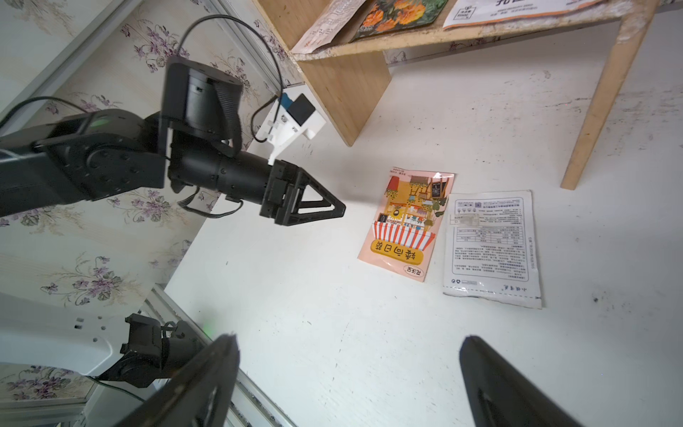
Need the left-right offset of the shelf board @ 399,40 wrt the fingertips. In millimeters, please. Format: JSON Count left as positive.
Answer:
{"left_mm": -59}
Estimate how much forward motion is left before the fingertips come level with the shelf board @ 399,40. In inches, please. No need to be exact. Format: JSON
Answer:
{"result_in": 10}
